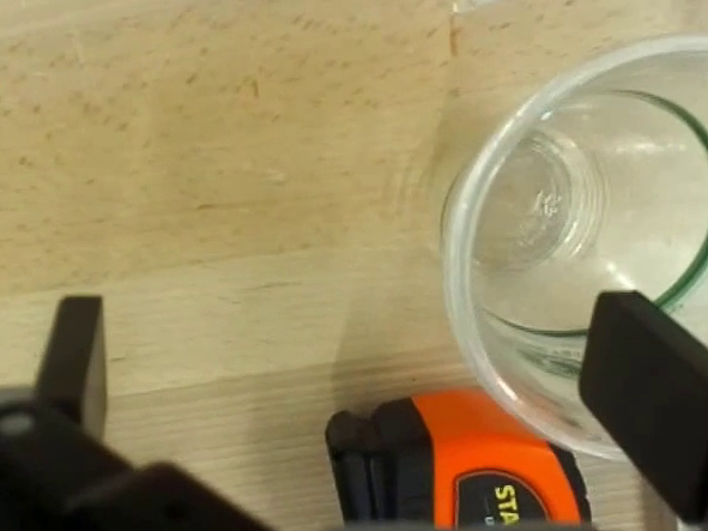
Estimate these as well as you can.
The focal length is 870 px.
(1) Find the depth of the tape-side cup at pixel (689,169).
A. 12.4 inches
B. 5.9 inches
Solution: A
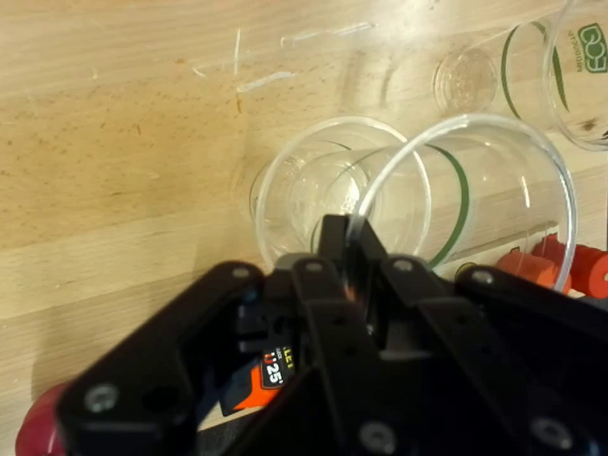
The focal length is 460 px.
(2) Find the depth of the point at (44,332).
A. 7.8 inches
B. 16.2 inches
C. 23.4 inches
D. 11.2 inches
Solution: D
